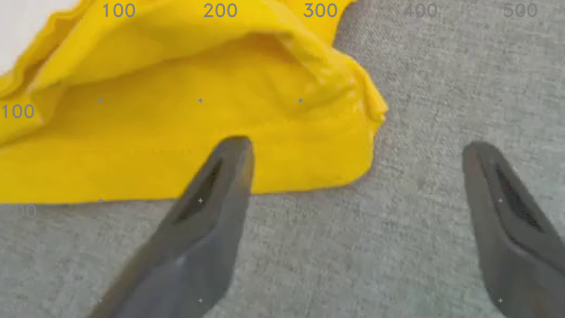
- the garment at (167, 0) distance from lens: 11.4 centimeters
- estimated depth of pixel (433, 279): 12.3 centimeters
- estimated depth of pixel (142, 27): 11.8 centimeters
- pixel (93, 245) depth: 15.4 centimeters
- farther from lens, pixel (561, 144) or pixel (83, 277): pixel (83, 277)
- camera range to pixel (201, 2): 11.4 centimeters
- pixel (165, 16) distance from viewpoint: 11.5 centimeters
